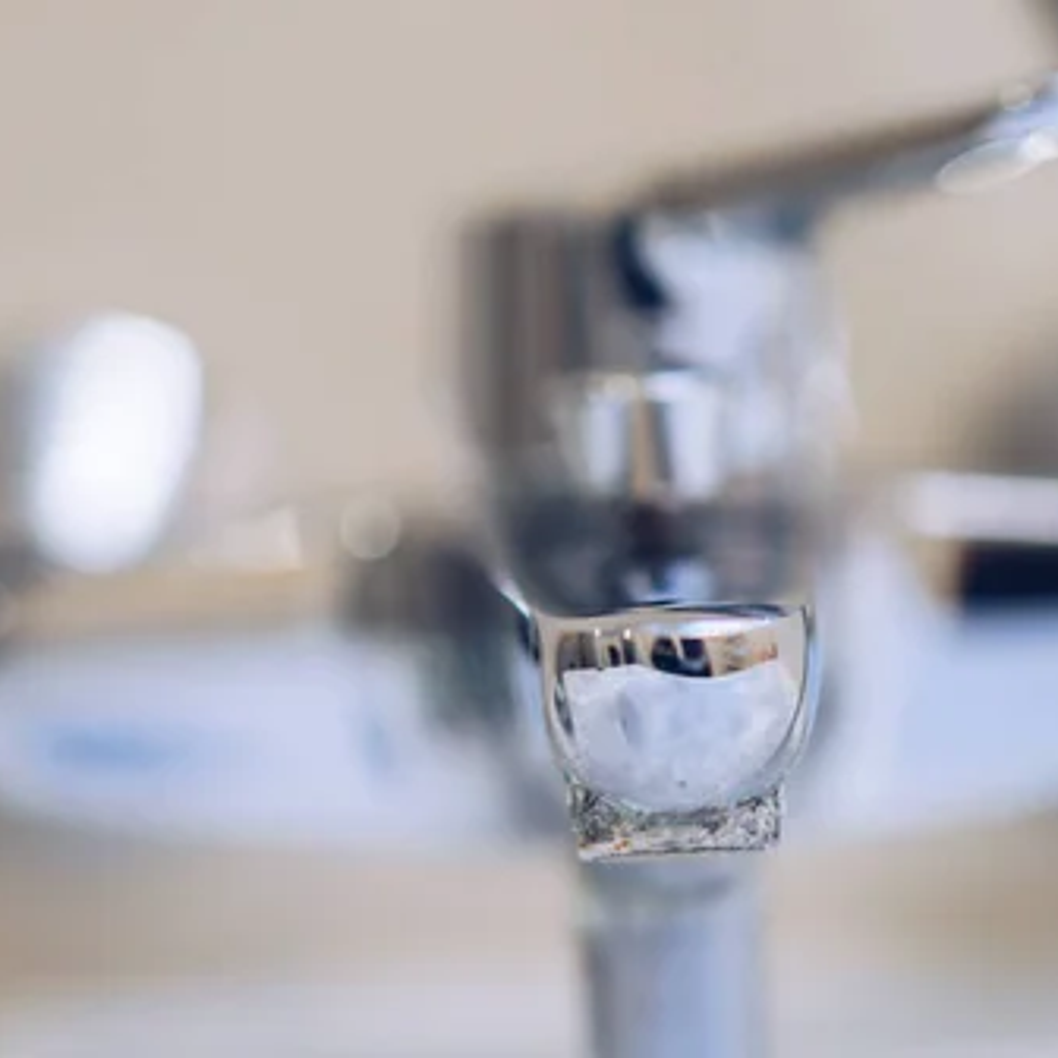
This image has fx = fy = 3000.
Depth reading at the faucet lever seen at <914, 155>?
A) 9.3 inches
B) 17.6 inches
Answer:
B) 17.6 inches
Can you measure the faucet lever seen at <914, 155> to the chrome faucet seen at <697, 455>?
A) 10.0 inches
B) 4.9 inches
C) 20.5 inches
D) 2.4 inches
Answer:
D) 2.4 inches
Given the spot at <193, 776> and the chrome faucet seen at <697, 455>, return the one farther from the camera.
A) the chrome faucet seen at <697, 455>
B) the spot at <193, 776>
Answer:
B) the spot at <193, 776>
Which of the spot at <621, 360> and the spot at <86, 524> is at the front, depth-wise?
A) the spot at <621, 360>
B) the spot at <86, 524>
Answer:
A) the spot at <621, 360>
